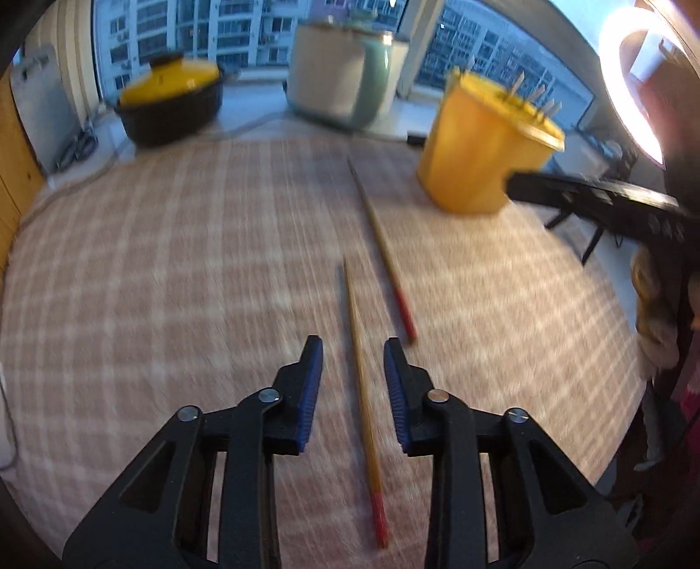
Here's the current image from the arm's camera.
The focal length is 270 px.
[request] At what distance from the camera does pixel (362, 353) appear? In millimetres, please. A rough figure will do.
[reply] 182 mm
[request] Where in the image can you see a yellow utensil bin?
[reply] (478, 144)
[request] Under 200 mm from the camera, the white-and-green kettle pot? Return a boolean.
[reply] False
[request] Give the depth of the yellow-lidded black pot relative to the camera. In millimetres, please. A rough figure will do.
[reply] 209 mm
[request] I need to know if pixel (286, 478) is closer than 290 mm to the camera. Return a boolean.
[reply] True
